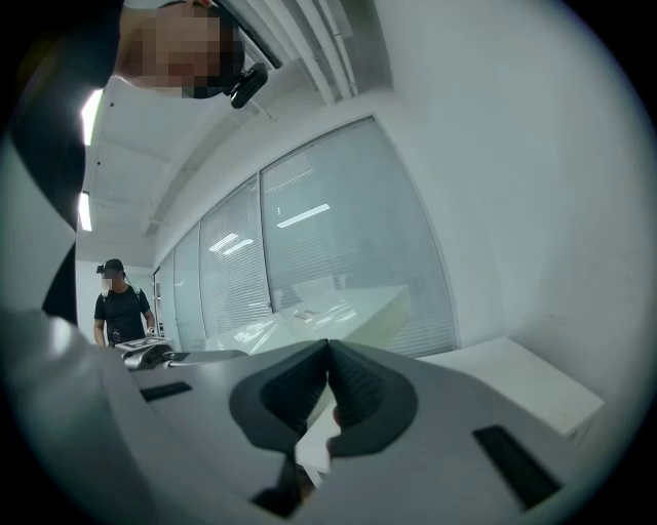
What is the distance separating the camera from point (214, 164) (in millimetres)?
1699

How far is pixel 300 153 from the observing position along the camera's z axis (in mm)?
1108

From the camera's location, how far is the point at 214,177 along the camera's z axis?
1623mm

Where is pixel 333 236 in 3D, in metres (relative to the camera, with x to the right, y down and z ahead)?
(0.018, -0.173, 0.916)

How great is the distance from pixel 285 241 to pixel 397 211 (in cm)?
74.0

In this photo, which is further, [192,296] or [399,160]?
[192,296]

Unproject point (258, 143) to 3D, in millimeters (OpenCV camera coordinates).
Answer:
(-795, -1353, 1354)

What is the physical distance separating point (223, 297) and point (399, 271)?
1455mm

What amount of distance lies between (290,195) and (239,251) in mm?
645

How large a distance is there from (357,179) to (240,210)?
1.09m

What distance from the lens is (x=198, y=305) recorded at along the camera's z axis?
1417mm

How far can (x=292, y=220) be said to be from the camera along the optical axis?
1.04 meters

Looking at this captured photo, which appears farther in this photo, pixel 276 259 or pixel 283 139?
pixel 283 139

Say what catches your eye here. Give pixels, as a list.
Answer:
- standing person (121,307)

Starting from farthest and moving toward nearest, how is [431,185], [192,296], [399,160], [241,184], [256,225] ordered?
[192,296] > [241,184] > [256,225] > [399,160] > [431,185]

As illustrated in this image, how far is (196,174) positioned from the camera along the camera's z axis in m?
1.92

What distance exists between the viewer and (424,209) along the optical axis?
732 millimetres

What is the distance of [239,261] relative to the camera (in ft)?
3.94
